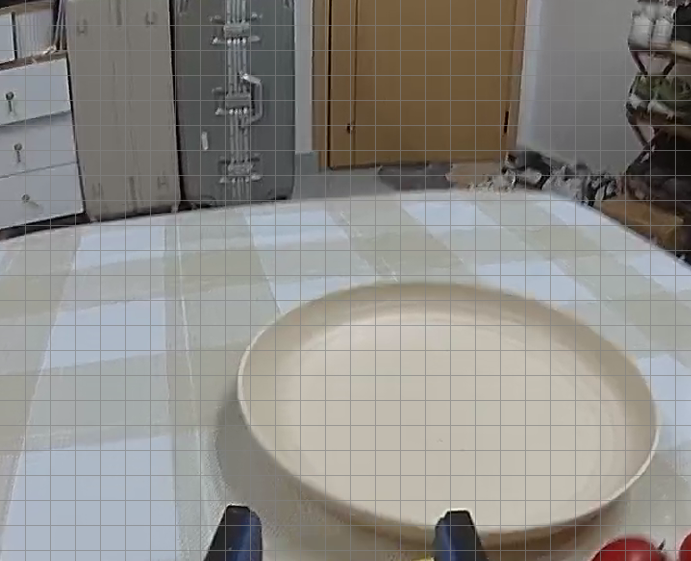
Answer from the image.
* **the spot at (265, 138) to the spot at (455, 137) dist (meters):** 1.2
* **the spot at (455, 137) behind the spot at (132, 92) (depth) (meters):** 1.1
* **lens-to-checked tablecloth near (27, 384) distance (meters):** 0.3
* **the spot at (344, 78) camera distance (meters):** 2.6
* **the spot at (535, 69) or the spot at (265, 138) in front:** spot at (265, 138)
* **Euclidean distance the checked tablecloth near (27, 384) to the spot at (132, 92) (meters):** 1.7
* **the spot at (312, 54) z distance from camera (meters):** 2.5
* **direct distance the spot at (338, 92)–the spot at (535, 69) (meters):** 1.1
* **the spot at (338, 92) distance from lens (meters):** 2.6
